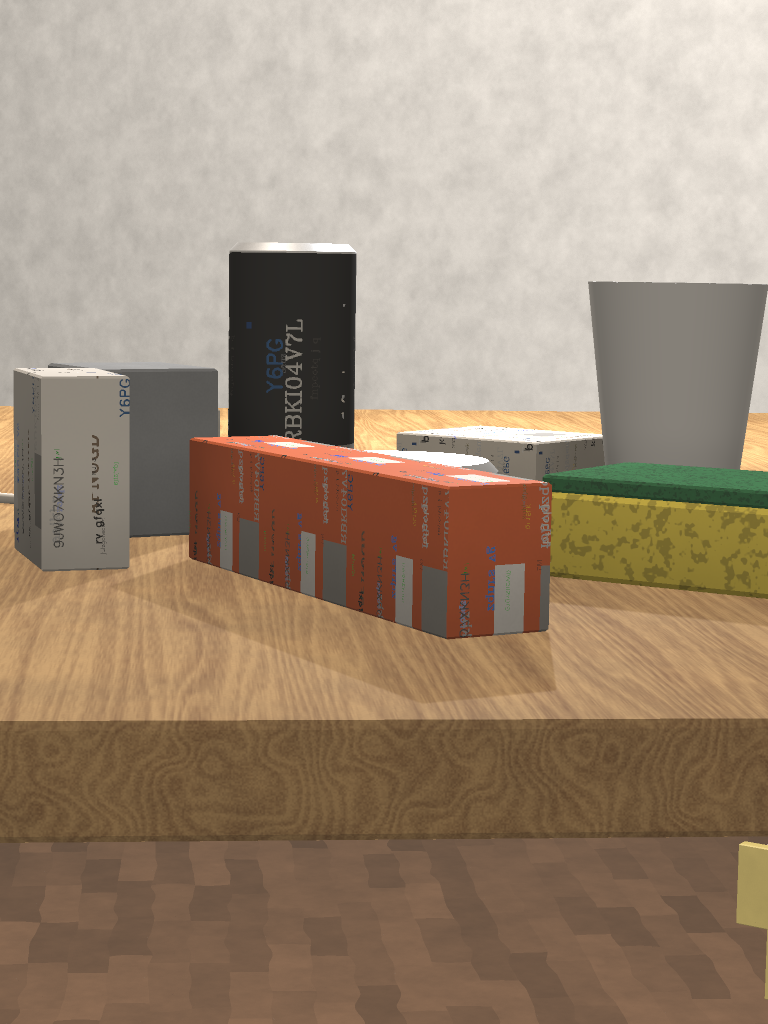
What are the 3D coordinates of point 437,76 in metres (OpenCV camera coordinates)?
(0.096, -0.783, 3.805)

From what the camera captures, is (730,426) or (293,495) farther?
(730,426)

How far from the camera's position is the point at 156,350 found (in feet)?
13.87

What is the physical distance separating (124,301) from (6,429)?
289.2 cm

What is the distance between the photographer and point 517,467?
3.267 ft

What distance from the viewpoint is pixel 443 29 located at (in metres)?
3.79

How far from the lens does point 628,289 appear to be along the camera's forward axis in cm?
95.2

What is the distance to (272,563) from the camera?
732mm

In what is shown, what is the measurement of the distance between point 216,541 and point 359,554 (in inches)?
4.38

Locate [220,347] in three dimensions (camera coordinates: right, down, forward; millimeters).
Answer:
(-319, -321, 4136)

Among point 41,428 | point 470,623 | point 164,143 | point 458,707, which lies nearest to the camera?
point 458,707

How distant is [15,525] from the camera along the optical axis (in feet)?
2.66

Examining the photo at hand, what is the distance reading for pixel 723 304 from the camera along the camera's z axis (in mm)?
947

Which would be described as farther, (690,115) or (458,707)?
(690,115)

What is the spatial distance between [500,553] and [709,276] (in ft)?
9.76

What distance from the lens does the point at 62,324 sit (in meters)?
4.36

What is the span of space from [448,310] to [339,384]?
108.91 inches

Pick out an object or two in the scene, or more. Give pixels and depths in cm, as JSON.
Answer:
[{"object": "can", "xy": [292, 341], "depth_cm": 107.3}, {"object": "box", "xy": [376, 532], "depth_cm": 66.5}]
